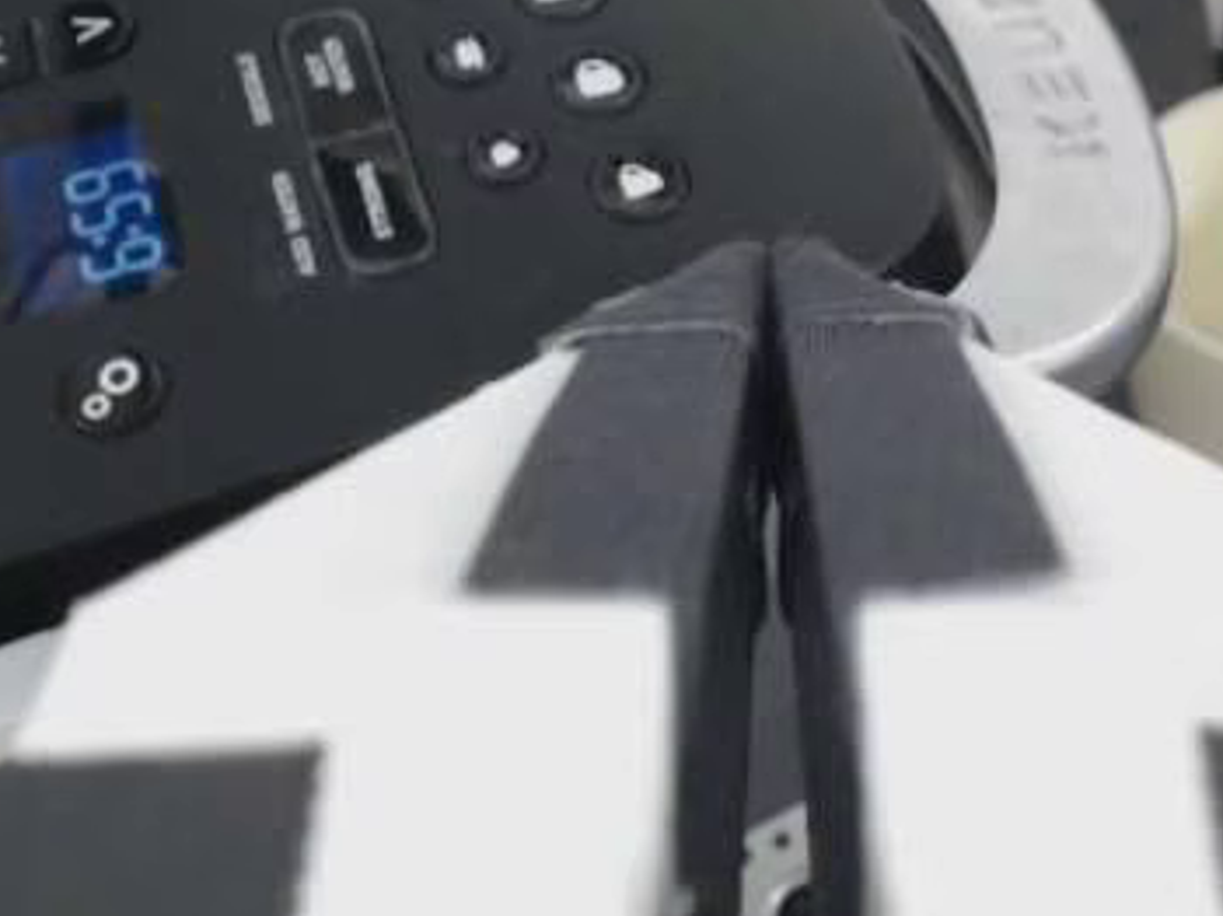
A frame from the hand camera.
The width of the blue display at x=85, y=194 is 1.7cm.
